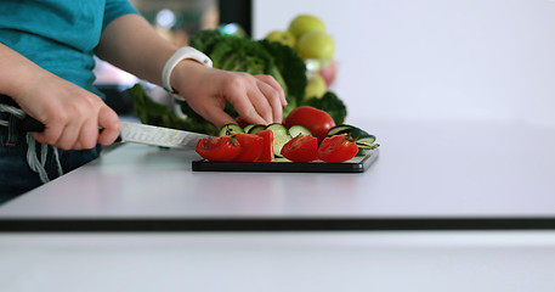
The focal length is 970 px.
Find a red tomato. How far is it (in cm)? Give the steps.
Location: (311, 121)
Endpoints: (289, 113), (334, 125)
Size in the image = √((334 − 289)² + (125 − 113)²) = 47 px
Physical size ≈ 6.4 cm
Distance from the camera = focal length × physical size / size in the image = 970 × 6.4 / 47 = 132.1 cm
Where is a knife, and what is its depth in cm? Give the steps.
Location: (137, 135)
Endpoints: (18, 125), (208, 135)
Size in the image = √((208 − 18)² + (135 − 125)²) = 190 px
Physical size ≈ 23.4 cm
Distance from the camera = focal length × physical size / size in the image = 970 × 23.4 / 190 = 119.5 cm
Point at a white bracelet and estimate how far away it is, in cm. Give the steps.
Location: (177, 60)
Endpoints: (162, 79), (200, 51)
Size in the image = √((200 − 162)² + (79 − 51)²) = 47 px
Physical size ≈ 6.6 cm
Distance from the camera = focal length × physical size / size in the image = 970 × 6.6 / 47 = 136.2 cm
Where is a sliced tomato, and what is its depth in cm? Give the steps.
Location: (219, 147)
Endpoints: (196, 149), (241, 147)
Size in the image = √((241 − 196)² + (149 − 147)²) = 45 px
Physical size ≈ 5.3 cm
Distance from the camera = focal length × physical size / size in the image = 970 × 5.3 / 45 = 114.2 cm
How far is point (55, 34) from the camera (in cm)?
126.7
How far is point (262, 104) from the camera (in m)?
1.28
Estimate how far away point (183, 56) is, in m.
1.33
